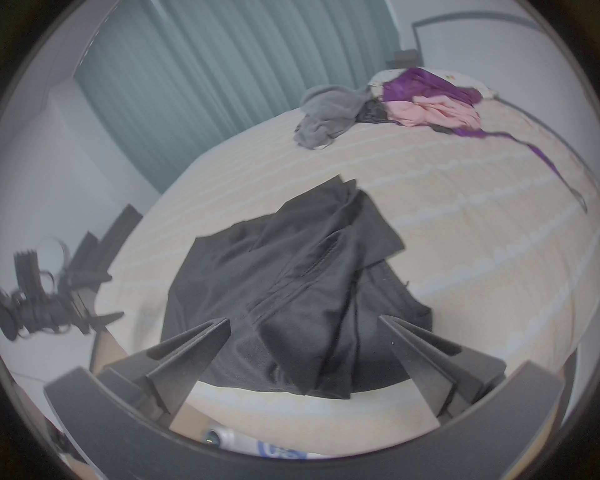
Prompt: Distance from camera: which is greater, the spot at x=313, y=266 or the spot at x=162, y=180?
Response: spot at x=162, y=180

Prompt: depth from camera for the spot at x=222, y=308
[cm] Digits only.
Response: 15.8

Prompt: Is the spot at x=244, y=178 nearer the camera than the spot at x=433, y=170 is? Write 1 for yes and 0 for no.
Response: 0

